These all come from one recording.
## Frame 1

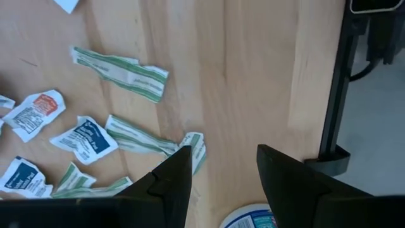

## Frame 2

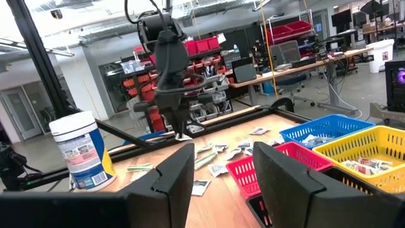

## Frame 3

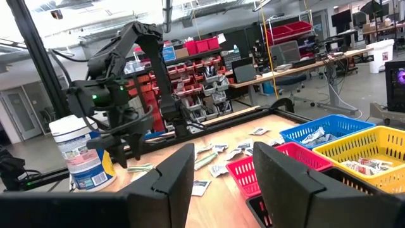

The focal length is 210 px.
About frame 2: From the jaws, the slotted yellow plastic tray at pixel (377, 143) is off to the right as seen in the photo.
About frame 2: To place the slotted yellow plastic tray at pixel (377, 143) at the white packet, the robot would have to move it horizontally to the left in the image.
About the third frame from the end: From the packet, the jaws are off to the right as seen in the photo.
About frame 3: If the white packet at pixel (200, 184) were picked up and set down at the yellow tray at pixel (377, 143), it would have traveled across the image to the right.
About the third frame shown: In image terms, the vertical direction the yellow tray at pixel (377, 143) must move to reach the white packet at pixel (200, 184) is down.
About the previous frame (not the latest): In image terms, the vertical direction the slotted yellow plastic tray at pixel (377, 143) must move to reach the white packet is down.
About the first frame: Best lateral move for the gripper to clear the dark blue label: right.
